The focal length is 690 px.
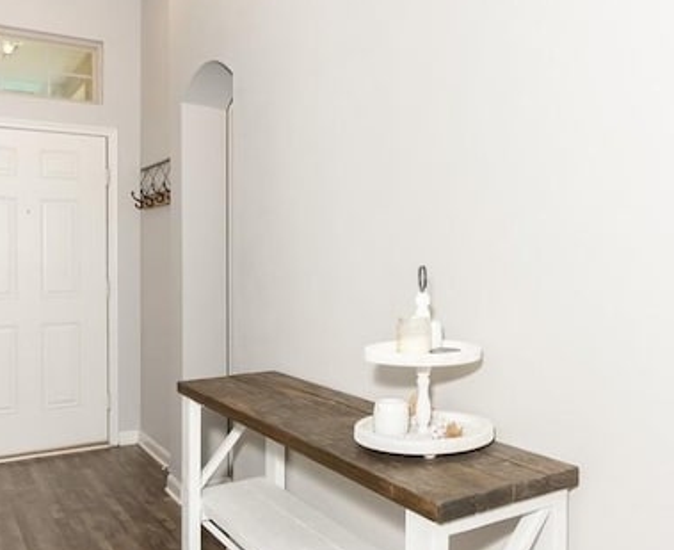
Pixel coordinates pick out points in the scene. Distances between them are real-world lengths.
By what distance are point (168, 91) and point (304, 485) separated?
7.95ft

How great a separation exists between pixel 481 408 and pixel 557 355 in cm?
28

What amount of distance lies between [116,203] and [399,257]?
2.91 metres

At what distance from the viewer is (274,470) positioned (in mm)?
2510

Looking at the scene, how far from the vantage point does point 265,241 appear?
2.62m

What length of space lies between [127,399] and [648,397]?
12.2ft

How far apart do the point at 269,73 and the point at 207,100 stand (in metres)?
0.91

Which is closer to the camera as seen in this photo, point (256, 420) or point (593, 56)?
point (593, 56)

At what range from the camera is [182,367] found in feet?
11.0

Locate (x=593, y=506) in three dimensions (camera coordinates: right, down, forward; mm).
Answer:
(501, 452, 1409)

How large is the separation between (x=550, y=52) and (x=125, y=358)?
363cm

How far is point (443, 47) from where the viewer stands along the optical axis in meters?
1.70

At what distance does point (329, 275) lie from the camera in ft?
7.26

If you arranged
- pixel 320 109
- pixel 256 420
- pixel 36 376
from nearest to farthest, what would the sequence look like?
pixel 256 420 → pixel 320 109 → pixel 36 376

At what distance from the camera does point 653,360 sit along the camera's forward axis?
127cm

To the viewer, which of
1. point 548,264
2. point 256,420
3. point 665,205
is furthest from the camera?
point 256,420

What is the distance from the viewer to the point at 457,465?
1433 mm

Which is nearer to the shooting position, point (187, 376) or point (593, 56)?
point (593, 56)

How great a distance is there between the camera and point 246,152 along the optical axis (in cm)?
273

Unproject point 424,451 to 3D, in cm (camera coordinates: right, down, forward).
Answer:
(18, 36, 146)

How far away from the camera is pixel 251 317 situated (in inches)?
109

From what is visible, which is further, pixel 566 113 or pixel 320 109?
pixel 320 109

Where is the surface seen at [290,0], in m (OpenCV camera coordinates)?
(-0.16, -0.95, 2.35)
